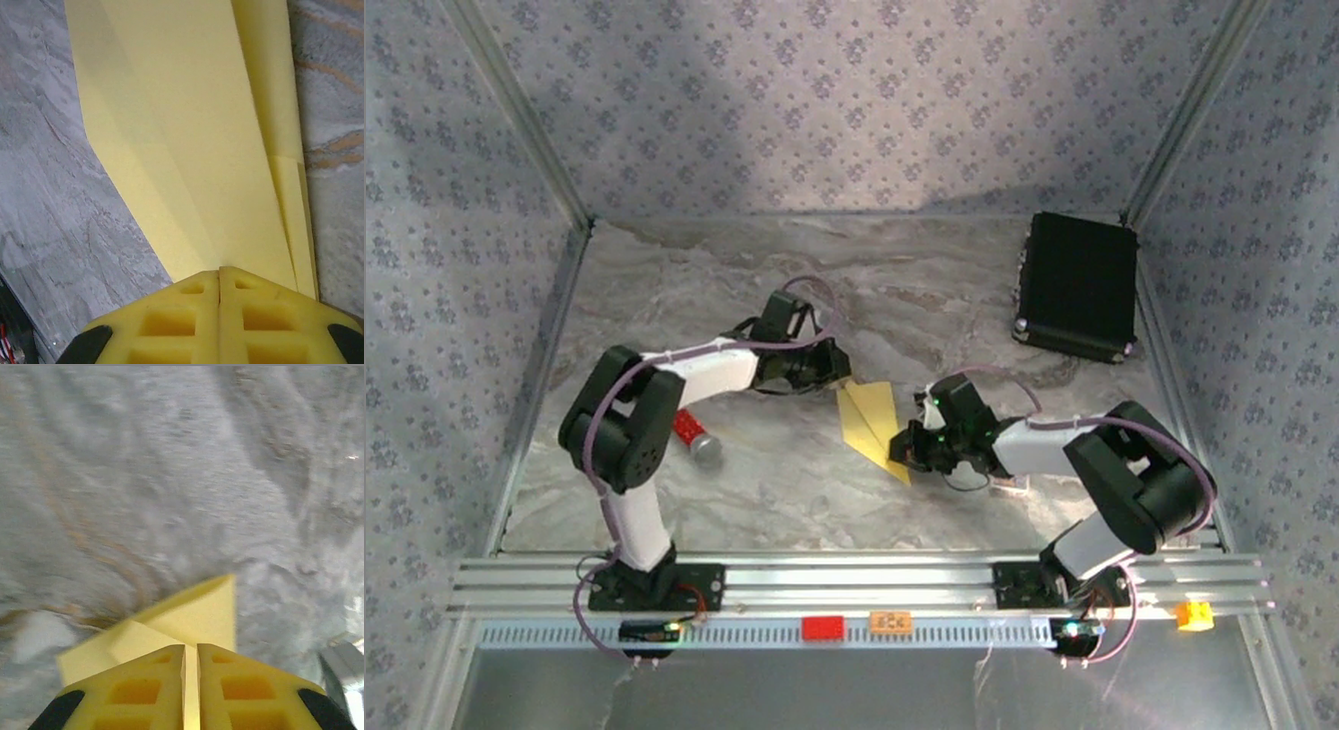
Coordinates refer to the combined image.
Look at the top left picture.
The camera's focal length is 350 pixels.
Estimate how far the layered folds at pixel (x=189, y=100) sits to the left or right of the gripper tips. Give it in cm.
Left: 0.8 centimeters
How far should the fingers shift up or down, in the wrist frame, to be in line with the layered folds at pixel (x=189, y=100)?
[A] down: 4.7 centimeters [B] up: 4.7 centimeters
[B] up: 4.7 centimeters
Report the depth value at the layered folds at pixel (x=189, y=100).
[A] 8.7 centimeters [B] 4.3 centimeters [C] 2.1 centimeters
[A] 8.7 centimeters
